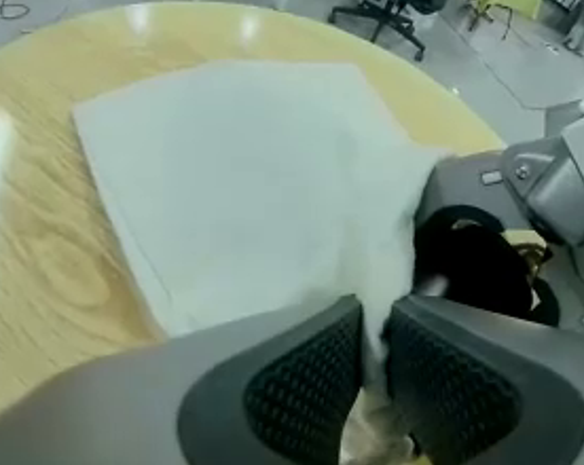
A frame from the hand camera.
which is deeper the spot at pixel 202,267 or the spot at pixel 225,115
the spot at pixel 225,115

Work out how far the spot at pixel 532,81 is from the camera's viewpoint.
~2.047 m

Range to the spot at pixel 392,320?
~0.107 m

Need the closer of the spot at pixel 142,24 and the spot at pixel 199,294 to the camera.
the spot at pixel 199,294

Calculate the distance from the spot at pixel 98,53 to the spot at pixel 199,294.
~0.236 m

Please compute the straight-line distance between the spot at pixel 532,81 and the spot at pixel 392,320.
~3.079 m

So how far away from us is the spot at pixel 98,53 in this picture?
~0.252 m

